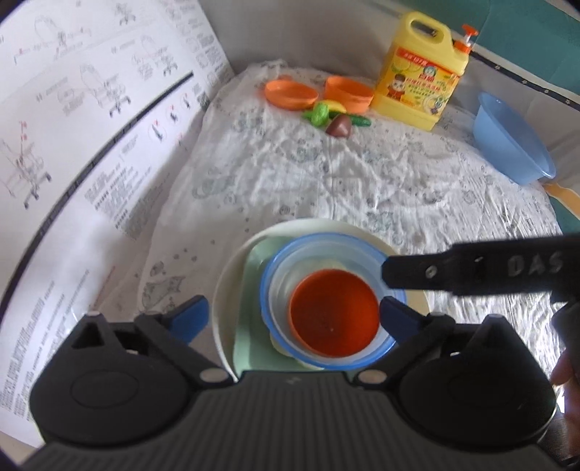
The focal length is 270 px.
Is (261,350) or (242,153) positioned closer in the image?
(261,350)

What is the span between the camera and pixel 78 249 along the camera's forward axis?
0.666 ft

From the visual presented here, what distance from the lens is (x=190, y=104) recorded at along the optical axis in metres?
0.382

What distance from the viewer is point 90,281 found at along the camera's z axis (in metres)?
0.210

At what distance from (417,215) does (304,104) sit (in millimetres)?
245

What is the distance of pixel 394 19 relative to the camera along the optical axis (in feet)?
1.409

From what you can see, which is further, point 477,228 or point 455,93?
point 455,93

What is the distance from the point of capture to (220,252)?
24.8 centimetres

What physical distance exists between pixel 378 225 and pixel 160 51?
42.0cm

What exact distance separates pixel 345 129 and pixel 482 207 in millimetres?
270

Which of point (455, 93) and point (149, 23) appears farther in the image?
point (455, 93)

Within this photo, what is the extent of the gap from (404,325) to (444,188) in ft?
1.135

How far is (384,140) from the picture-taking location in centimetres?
41.6

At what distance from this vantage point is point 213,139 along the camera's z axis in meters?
0.345

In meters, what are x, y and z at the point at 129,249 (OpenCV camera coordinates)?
(-0.178, 0.019, 0.256)

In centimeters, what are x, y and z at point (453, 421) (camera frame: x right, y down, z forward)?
(3.4, 4.0, 3.9)

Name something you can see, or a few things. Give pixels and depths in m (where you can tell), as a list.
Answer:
- large printed instruction sheet [91, 152]: 0.223 m
- cream round plate [232, 275]: 0.216 m
- orange plate [290, 94]
- pale green square plate [254, 326]: 0.201 m
- orange bowl [334, 312]: 0.185 m
- yellow detergent jug [421, 76]: 0.392 m

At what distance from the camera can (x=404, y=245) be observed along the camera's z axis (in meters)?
0.288
